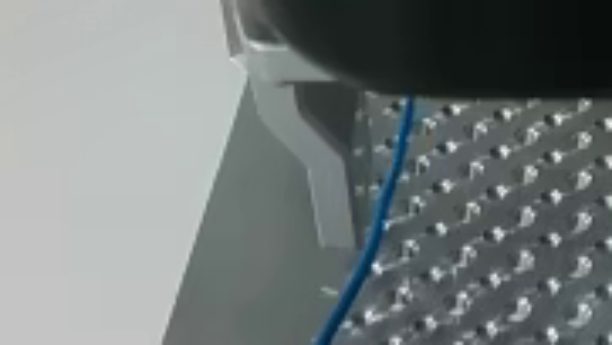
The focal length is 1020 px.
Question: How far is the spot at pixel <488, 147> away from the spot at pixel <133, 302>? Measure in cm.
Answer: Straight line: 13.9 cm.

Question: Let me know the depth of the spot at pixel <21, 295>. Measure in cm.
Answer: Roughly 36.2 cm from the viewpoint.

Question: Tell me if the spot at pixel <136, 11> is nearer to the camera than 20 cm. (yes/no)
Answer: No

